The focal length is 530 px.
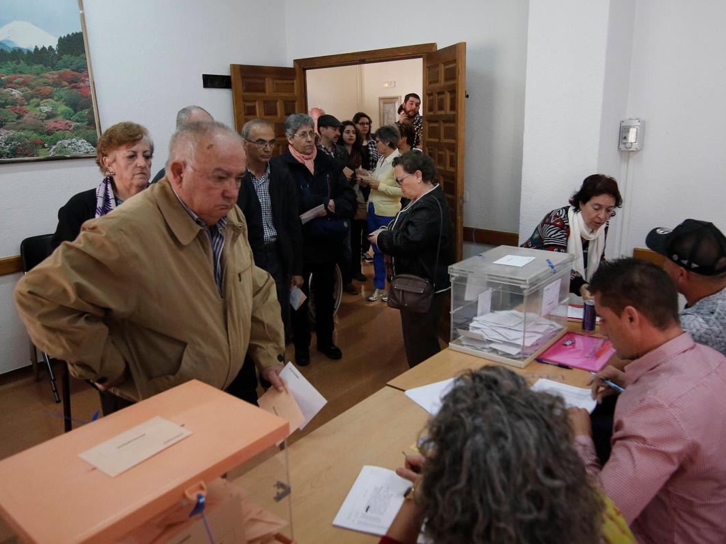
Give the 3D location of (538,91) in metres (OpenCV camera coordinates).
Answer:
(1.14, -1.17, 3.41)

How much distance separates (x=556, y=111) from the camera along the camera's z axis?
11.0ft

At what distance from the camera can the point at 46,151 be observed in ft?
12.4

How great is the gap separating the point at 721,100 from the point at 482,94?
5.66ft

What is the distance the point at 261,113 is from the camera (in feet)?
17.1

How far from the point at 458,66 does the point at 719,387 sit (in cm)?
321

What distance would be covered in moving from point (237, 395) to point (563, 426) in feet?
4.55

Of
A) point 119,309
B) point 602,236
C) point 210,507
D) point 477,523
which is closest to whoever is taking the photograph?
point 477,523

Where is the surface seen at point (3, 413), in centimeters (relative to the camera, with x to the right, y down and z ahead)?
(-222, 87, 332)

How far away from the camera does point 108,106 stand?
414cm

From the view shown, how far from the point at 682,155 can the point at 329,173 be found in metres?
2.34

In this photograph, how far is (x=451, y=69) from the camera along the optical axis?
13.2ft

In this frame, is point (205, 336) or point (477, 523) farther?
point (205, 336)

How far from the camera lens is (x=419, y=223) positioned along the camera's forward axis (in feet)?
9.43

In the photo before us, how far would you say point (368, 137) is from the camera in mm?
6125

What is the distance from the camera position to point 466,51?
4206 millimetres

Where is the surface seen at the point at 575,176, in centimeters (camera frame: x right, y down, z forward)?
(137, -61, 336)

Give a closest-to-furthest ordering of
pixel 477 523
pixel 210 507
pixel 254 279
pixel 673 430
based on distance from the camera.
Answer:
pixel 477 523 → pixel 210 507 → pixel 673 430 → pixel 254 279

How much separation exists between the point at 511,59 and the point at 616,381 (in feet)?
10.3

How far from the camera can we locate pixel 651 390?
121 centimetres

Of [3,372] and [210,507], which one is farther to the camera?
[3,372]

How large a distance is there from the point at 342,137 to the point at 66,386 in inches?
154

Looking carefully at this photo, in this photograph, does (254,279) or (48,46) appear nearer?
(254,279)
